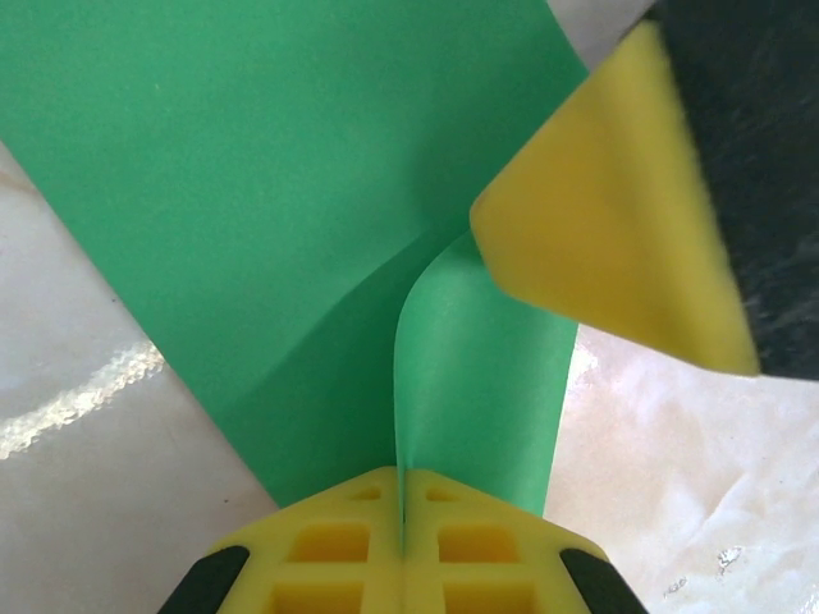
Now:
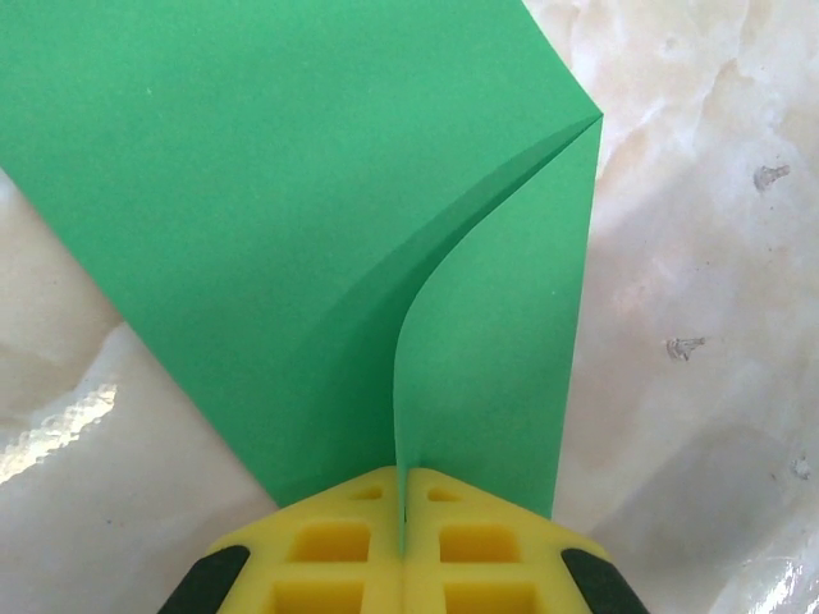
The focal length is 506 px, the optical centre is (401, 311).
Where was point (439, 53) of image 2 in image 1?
out of view
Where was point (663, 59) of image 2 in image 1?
out of view
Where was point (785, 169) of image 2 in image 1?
out of view
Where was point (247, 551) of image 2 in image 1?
on the gripper
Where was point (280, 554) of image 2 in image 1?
on the gripper
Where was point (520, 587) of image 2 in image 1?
on the gripper
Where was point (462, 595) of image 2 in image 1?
on the gripper
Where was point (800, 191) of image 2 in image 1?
out of view
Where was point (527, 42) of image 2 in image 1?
out of view
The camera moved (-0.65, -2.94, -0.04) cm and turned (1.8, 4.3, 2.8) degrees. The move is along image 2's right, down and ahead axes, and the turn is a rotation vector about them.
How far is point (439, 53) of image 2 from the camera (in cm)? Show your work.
In image 1: out of view, so can't triangulate
Depth ≈ 9.4 cm
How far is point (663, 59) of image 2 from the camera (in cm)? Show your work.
In image 1: out of view, so can't triangulate
Depth ≈ 11.7 cm
